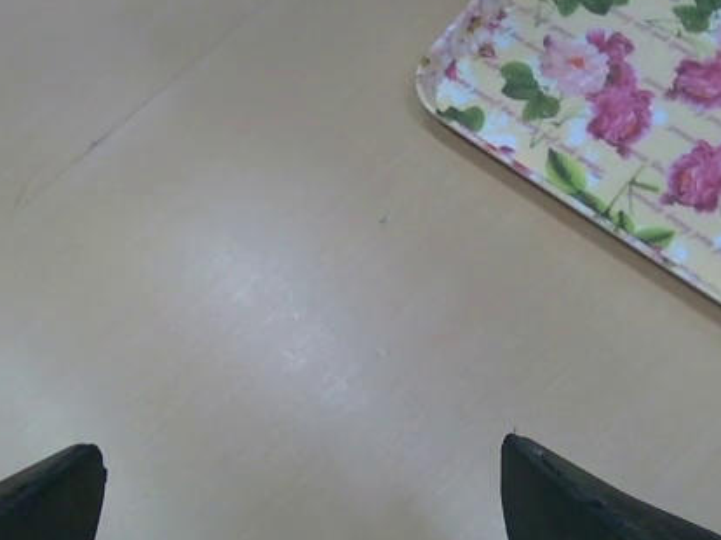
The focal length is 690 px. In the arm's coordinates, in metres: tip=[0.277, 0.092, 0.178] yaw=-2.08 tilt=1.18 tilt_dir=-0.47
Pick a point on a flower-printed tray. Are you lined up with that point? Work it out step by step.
Flower-printed tray: pixel (681, 91)
Where the gripper would land if it went straight down: (348, 519)
Offset right in the picture ≈ 0.163 m
Offset up in the picture ≈ 0.193 m
Picture right, in the arm's axes = (cos(yaw), sin(yaw)) = (cos(-2.08), sin(-2.08)) = (-0.487, -0.873)
Picture up, in the arm's axes = (-sin(yaw), cos(yaw)) = (0.873, -0.487)
Move = offset right × picture right + offset up × picture up = 0.163 × (-0.487, -0.873) + 0.193 × (0.873, -0.487) = (0.089, -0.236) m
Goal = tip + move = (0.277, 0.092) + (0.089, -0.236) = (0.366, -0.144) m
Length of the move = √(0.089² + (-0.236)²) = 0.252 m
Lined up (within 0.02 m)? 0.252 ≥ 0.02, so no
